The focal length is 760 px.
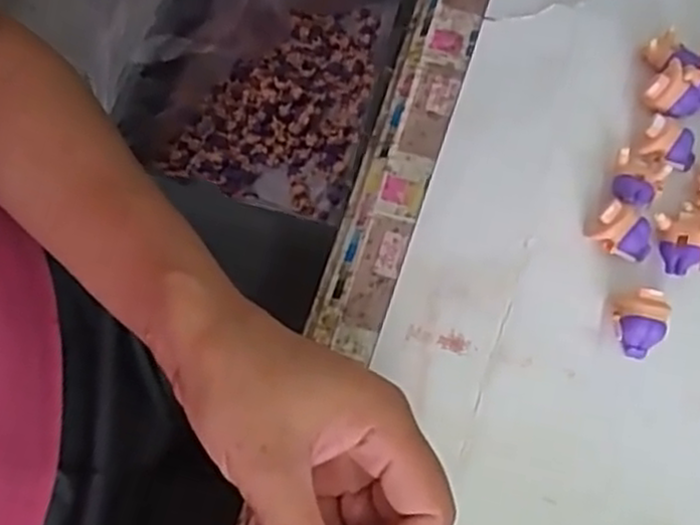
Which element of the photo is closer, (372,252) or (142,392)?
(372,252)

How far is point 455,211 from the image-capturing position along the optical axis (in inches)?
14.95

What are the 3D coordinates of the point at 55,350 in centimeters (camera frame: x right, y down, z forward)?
(-15.0, 4.4, 39.5)

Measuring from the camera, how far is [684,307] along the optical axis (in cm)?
35.1

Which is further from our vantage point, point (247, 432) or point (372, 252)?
point (372, 252)

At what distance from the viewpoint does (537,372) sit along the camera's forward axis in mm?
347

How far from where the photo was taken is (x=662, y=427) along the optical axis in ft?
1.096

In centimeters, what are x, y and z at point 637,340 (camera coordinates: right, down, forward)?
(13.0, 3.5, 34.6)

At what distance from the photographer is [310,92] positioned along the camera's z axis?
116.7 cm

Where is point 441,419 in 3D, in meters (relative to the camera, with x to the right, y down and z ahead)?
(0.040, 0.069, 0.341)

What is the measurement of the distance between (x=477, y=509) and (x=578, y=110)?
20.5 centimetres

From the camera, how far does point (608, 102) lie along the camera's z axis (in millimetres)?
394

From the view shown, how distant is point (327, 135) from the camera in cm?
113.2

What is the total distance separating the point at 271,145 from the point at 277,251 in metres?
0.703

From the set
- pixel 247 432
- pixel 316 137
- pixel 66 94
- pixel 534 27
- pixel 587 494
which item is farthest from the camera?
pixel 316 137

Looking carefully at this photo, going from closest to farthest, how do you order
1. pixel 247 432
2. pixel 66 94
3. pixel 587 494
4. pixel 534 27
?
pixel 247 432, pixel 587 494, pixel 66 94, pixel 534 27

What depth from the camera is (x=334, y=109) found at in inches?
45.62

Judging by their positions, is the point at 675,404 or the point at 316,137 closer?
the point at 675,404

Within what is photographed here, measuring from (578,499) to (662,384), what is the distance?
0.212 feet

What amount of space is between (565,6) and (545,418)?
9.00 inches

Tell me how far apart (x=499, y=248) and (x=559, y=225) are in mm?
32

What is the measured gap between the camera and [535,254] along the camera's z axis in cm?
37.1

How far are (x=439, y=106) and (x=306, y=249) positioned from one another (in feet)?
0.394
